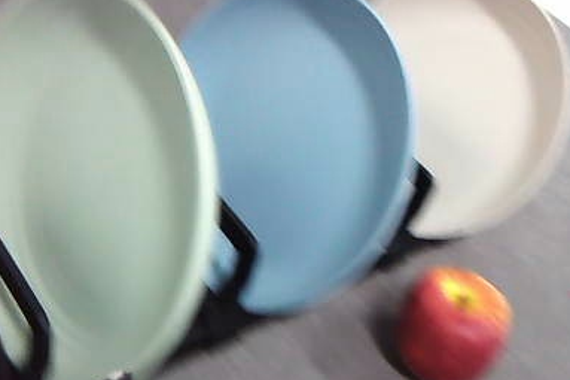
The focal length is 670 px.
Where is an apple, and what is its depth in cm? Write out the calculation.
Location: (457, 318)
Edges: (404, 305), (498, 352)
Apparent size = sqrt((498 - 404)^2 + (352 - 305)^2) = 105 px
Real size: about 6.6 cm
Distance from the camera = focal length * real size / apparent size = 670 * 6.6 / 105 = 42.1 cm
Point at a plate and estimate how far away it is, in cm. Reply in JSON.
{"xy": [87, 158], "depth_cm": 37.0}
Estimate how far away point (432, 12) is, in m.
0.556
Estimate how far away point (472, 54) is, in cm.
54.4
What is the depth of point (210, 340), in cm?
42.2
